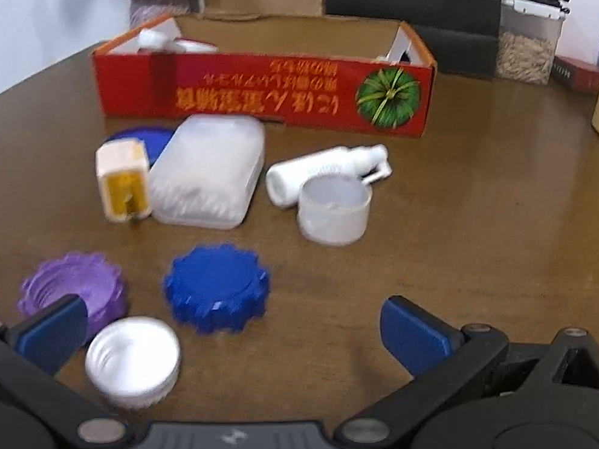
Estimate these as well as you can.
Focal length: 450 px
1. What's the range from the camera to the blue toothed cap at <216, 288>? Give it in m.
Close to 0.221 m.
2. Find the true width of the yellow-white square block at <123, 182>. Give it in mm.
33 mm or so.
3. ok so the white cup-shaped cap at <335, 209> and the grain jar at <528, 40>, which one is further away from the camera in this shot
The grain jar lies farther out.
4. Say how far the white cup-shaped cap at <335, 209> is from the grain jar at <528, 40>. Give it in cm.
About 52.6 cm, straight-line.
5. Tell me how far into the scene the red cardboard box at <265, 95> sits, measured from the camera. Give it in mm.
Depth: 415 mm.
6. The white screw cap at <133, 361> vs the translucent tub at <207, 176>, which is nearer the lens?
The white screw cap is closer to the camera.
